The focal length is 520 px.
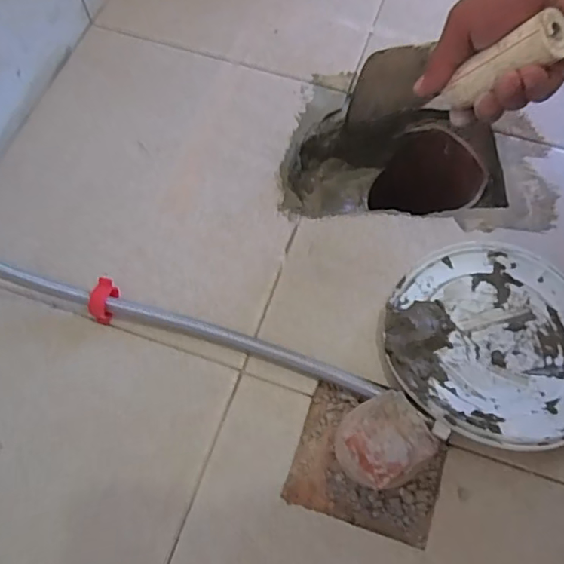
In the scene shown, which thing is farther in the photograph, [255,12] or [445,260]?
[255,12]

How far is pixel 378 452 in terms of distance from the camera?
32.3 cm

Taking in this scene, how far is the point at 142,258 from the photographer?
1.489 feet

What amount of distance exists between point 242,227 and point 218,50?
0.685ft

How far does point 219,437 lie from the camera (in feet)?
1.272

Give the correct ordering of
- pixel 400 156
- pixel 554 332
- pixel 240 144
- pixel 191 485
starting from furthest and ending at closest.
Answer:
pixel 400 156, pixel 240 144, pixel 554 332, pixel 191 485

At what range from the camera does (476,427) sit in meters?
0.362

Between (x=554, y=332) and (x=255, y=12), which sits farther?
(x=255, y=12)

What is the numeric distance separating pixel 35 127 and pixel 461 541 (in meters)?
0.515

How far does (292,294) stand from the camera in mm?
435

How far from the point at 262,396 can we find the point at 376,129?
0.286 meters

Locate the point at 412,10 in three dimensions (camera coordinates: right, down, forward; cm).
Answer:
(14.3, -29.8, 56.7)

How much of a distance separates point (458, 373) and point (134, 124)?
372 mm

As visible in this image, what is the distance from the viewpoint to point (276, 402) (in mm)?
401

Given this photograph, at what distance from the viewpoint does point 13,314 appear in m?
0.429

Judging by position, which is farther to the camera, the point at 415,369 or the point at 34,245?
the point at 34,245

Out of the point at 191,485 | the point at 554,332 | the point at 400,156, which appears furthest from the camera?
the point at 400,156

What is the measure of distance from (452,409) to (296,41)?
0.399m

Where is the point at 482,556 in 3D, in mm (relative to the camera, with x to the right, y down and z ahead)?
(138, 189, 357)

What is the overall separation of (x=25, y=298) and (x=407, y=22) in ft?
1.551

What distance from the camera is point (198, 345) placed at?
0.421m

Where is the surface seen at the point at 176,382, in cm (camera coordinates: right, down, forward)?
(-8.4, 7.9, 40.8)

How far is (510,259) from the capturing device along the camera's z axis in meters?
0.436
